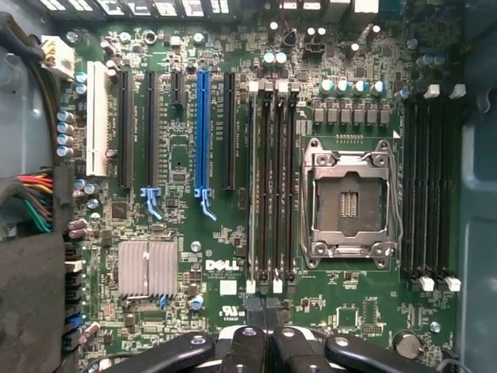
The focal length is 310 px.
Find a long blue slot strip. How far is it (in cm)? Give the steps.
Location: (203, 192)
Endpoints: (199, 71), (205, 214)
Span in the image = sqrt((205 - 199)^2 + (214 - 71)^2) = 143 px
Physical span: about 11.0 cm
Depth = focal length * physical span / span in the image = 310 * 11.0 / 143 = 23.8 cm
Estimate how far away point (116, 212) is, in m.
0.24
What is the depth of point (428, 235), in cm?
24.3
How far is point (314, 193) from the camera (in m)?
0.24
